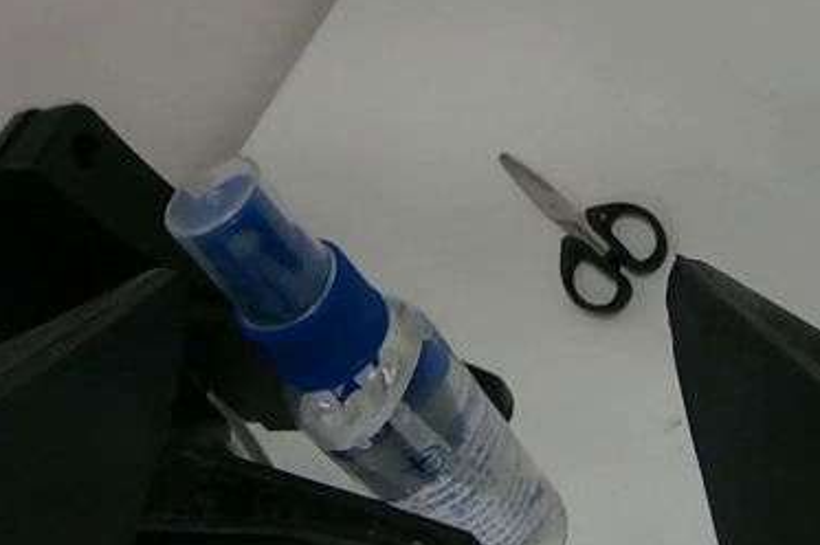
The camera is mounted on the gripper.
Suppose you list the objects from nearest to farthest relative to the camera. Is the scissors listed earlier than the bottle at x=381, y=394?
no
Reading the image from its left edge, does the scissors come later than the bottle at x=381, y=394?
yes
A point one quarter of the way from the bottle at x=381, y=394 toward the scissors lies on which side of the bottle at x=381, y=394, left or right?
right
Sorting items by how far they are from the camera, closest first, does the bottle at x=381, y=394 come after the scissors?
no
